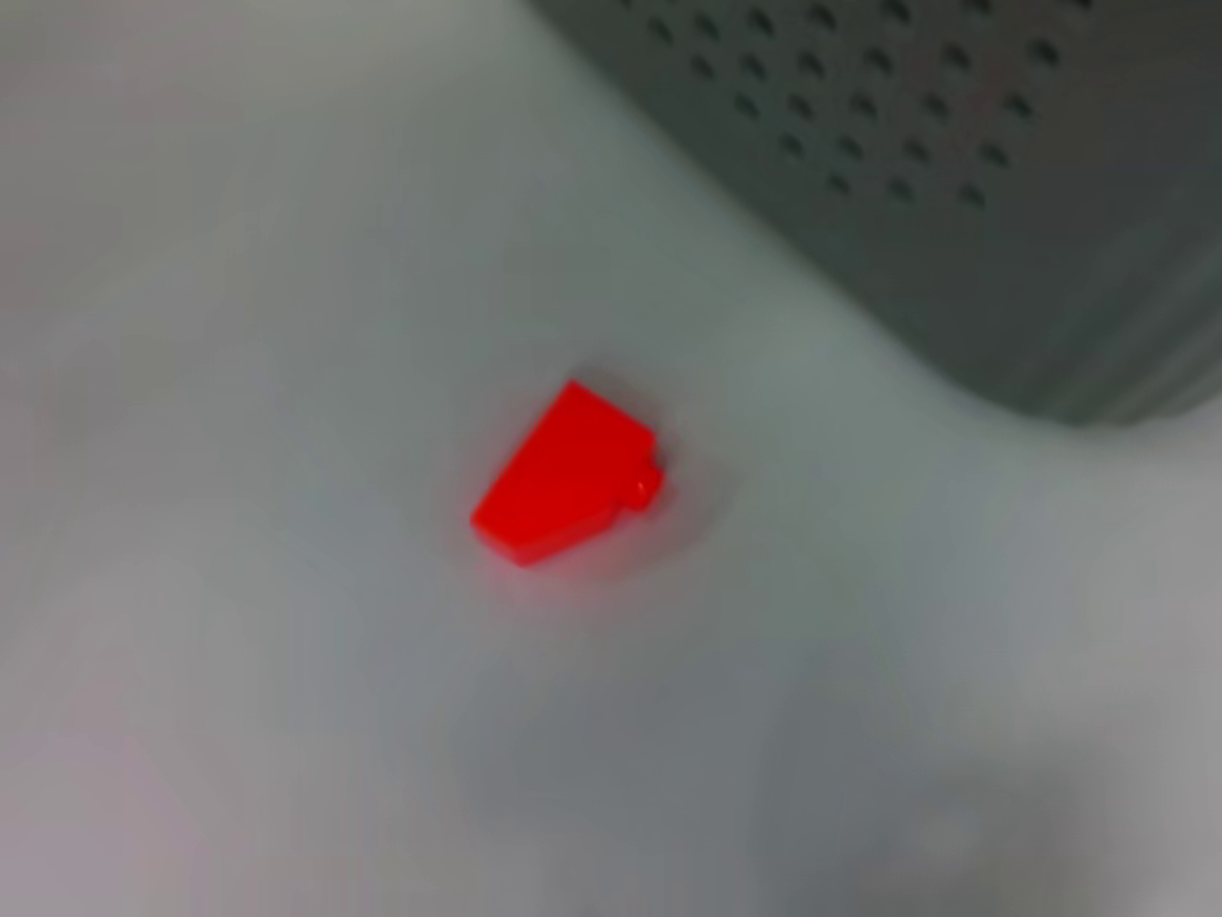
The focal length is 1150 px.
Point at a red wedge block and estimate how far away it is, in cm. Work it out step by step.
Position in the image: (587, 463)
Edges: (519, 564), (628, 416)
Apparent size = √((628 − 519)² + (564 − 416)²) = 184 px
Physical size ≈ 3.3 cm
Depth = focal length × physical size ÷ apparent size = 1150 × 3.3 ÷ 184 = 20.6 cm
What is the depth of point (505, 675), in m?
0.209
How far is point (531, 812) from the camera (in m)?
0.201
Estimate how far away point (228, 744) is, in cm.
20.6
